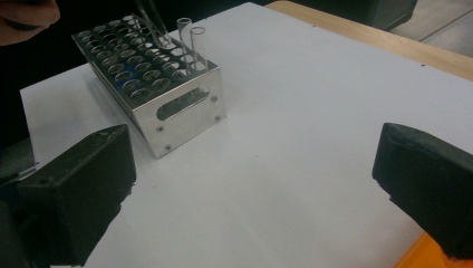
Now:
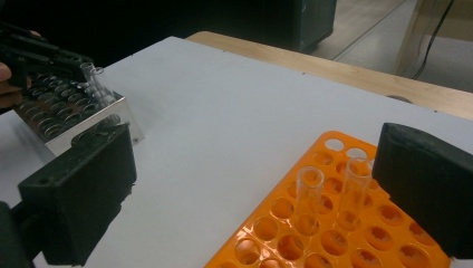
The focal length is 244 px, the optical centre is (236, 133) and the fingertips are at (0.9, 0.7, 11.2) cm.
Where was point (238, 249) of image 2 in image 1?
out of view
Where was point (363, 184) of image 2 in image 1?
out of view
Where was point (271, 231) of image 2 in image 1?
out of view
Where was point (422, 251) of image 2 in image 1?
out of view
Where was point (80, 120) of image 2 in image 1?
[169, 87]
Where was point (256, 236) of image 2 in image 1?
out of view
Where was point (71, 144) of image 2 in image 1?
[156, 114]
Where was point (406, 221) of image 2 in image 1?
out of view
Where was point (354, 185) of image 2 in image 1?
out of view
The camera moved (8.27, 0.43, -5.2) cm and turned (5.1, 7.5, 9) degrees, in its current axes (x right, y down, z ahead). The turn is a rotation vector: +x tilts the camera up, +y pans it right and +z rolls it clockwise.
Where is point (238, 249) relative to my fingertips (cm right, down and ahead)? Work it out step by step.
In image 1: out of view, so can't triangulate
Estimated depth ≈ 17.9 cm
Right of the camera = (x - centre x) * depth / focal length = (238 - 236) * 17.9 / 244 = 0.1 cm
Down from the camera = (y - centre y) * depth / focal length = (249 - 133) * 17.9 / 244 = 8.5 cm
From the fingertips = (right, down, depth) - fingertips = (0.1, 8.5, 17.9) - (0.9, 0.7, 11.2) = (-0.8, 7.8, 6.7) cm
Would closing now pinch that exact spot? no
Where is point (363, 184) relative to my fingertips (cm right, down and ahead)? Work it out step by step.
In image 1: out of view, so can't triangulate
Estimated depth ≈ 14.2 cm
Right of the camera = (x - centre x) * depth / focal length = (363 - 236) * 14.2 / 244 = 7.4 cm
Down from the camera = (y - centre y) * depth / focal length = (184 - 133) * 14.2 / 244 = 3.0 cm
From the fingertips = (right, down, depth) - fingertips = (7.4, 3.0, 14.2) - (0.9, 0.7, 11.2) = (6.5, 2.3, 3.0) cm
Would closing now pinch that exact spot? no
